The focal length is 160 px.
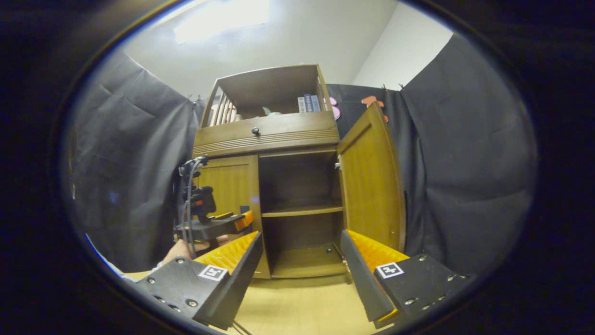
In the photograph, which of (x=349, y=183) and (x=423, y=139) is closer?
(x=349, y=183)

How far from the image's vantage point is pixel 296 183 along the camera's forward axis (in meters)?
0.799

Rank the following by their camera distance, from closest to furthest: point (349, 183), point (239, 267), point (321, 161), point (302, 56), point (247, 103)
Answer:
1. point (239, 267)
2. point (349, 183)
3. point (321, 161)
4. point (247, 103)
5. point (302, 56)

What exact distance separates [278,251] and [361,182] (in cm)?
64.1

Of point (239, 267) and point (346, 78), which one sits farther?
point (346, 78)

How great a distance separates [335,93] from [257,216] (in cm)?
113.5

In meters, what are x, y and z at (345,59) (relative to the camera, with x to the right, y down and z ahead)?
(0.717, -1.885, 1.732)

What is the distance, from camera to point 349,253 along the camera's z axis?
0.117m

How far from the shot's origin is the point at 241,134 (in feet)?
1.690

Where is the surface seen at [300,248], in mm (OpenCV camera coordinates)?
(14, 502, 739)

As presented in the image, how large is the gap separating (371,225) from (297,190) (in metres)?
0.530

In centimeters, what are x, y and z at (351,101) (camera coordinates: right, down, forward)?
(42.2, -58.6, 105.2)

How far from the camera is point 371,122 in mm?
269

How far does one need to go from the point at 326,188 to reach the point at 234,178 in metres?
0.477

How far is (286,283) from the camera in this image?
1.522 ft

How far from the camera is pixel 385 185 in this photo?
24.0cm

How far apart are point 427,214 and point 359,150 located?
970 mm

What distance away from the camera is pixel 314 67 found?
0.684 metres

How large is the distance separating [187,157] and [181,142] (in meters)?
0.125

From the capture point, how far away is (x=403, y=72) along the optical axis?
100.6 centimetres

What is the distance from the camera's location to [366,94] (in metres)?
1.073

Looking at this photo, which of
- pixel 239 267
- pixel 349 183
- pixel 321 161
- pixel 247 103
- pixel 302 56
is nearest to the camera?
pixel 239 267

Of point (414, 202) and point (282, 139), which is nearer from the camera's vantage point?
point (282, 139)
